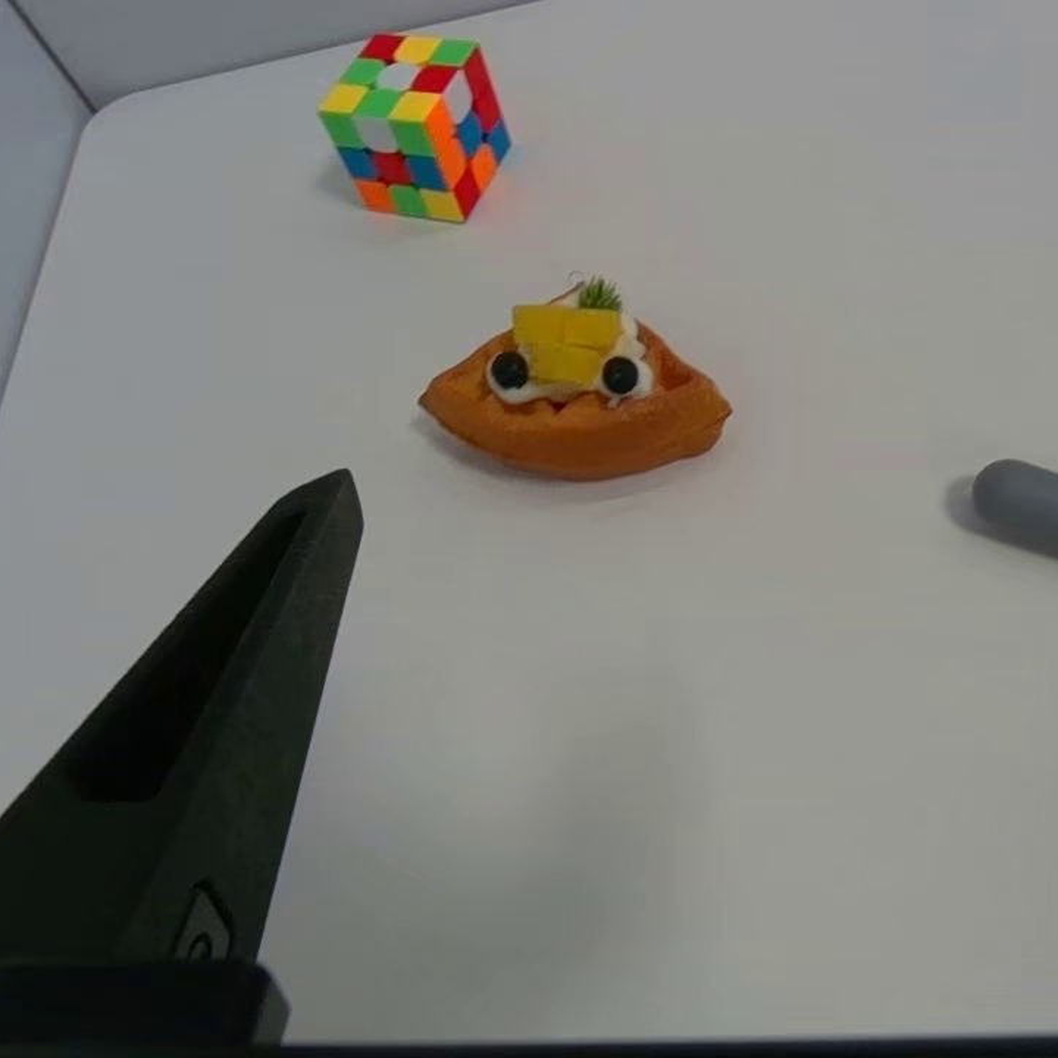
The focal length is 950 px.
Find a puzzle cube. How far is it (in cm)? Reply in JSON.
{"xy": [413, 108], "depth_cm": 40.1}
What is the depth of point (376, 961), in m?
0.286
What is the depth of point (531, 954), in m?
0.281
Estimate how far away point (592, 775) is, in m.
0.305
